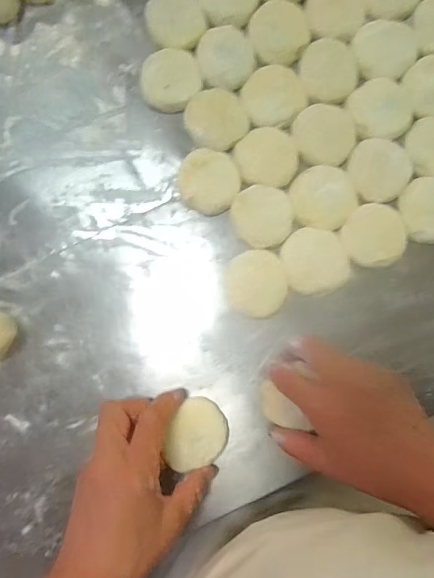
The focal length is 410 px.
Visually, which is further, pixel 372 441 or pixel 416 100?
pixel 416 100

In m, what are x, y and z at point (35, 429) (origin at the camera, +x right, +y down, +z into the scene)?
(-0.171, 0.132, 0.387)

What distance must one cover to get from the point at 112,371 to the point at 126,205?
0.525 feet

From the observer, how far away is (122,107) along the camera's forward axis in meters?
0.405

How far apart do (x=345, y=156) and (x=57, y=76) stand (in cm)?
29.5

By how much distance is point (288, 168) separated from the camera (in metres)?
0.384

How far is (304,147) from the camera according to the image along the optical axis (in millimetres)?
393

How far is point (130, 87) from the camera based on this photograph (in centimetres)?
40.5

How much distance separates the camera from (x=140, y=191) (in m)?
0.402

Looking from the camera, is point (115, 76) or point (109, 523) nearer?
point (109, 523)

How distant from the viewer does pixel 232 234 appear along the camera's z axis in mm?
390

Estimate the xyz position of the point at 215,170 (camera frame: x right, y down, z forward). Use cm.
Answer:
(-0.1, -11.2, 38.6)

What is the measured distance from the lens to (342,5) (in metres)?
0.396

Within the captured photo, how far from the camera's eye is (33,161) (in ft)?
1.312

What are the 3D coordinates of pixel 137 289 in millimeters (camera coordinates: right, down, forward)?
(-76, 0, 393)

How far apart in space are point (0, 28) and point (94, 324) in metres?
0.306

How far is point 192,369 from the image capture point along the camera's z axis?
0.388 meters

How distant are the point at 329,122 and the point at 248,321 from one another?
0.669ft

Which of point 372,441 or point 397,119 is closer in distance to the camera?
point 372,441

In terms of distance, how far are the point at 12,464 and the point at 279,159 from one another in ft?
1.243

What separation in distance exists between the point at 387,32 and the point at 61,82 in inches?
12.61
